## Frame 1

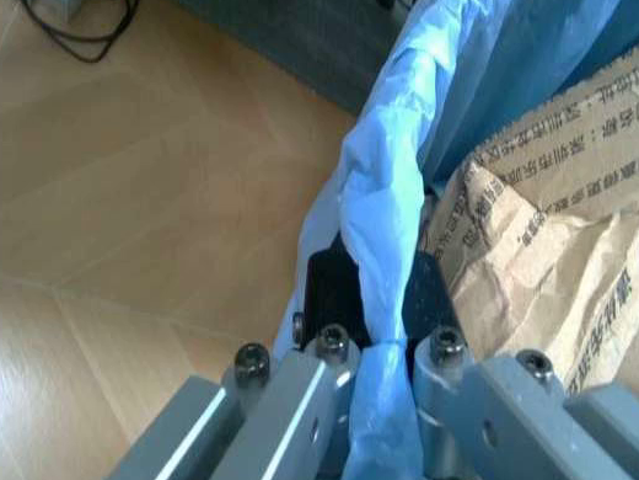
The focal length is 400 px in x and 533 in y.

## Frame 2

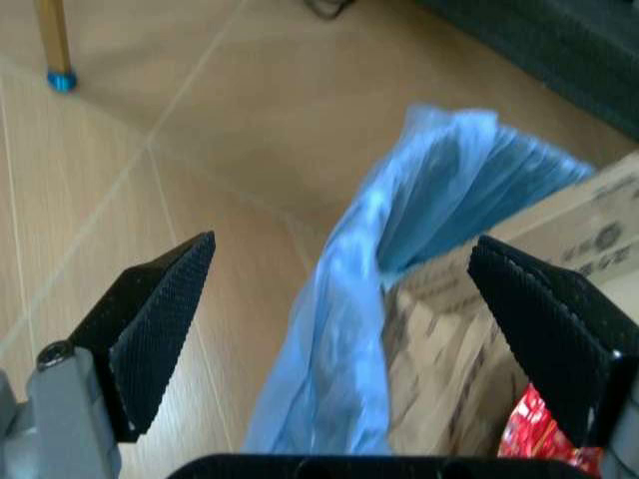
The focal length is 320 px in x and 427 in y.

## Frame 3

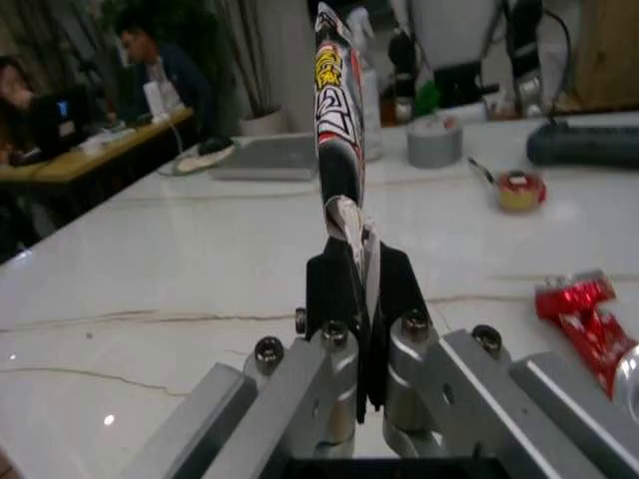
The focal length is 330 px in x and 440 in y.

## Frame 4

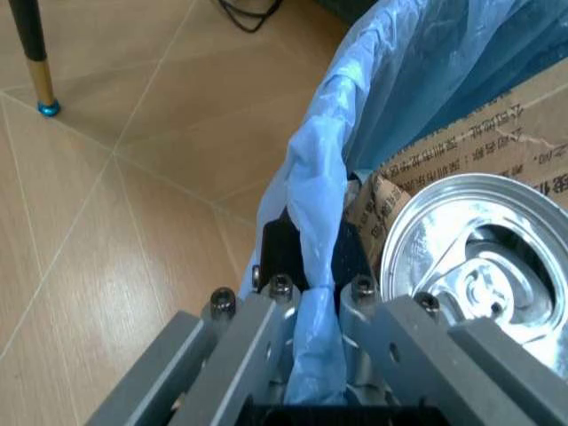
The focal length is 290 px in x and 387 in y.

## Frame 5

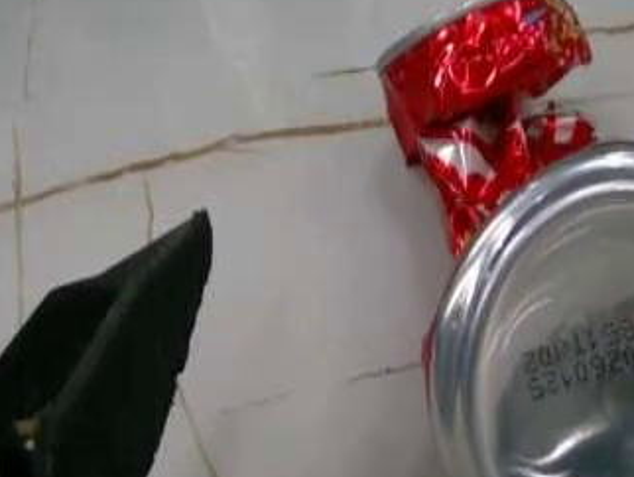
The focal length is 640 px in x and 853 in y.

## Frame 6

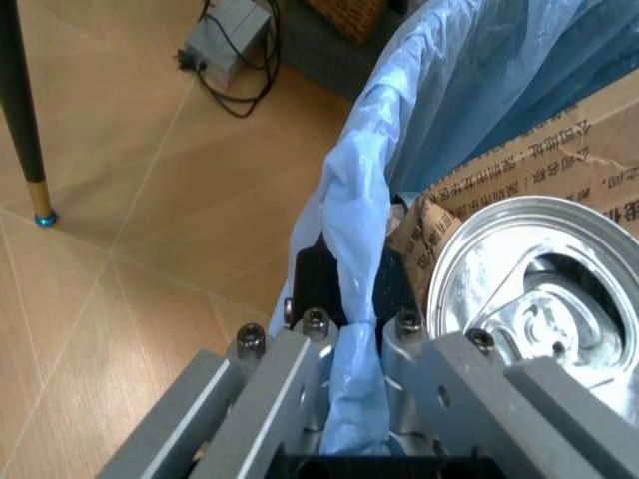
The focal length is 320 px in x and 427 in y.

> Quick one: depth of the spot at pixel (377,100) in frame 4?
17.5 cm.
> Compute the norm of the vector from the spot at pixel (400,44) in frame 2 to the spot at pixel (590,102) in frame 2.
50.6 cm.
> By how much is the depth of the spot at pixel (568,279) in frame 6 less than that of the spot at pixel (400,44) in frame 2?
54.8 cm.
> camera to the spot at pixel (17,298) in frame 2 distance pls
31.6 cm.
